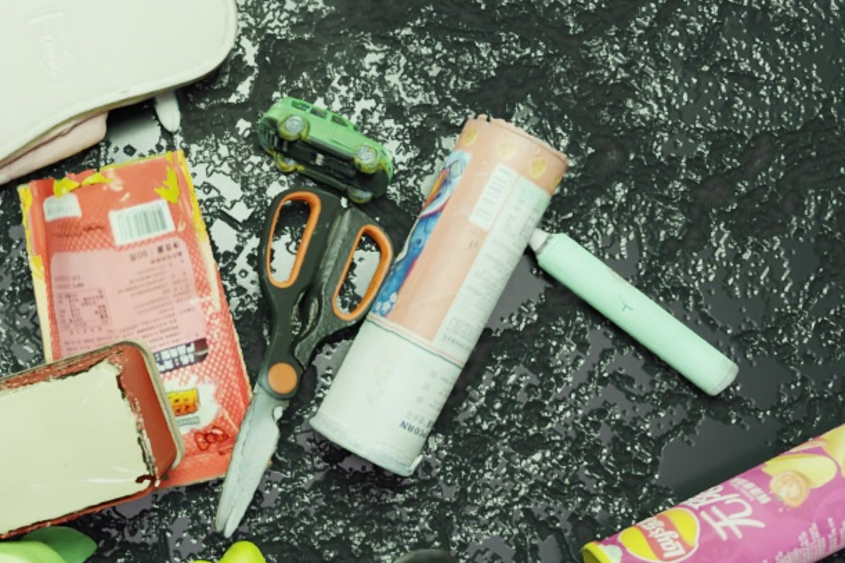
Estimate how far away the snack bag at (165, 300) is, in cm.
78.8
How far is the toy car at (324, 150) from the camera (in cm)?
80.4
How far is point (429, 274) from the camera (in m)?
0.74
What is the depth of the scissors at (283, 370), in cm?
78.2
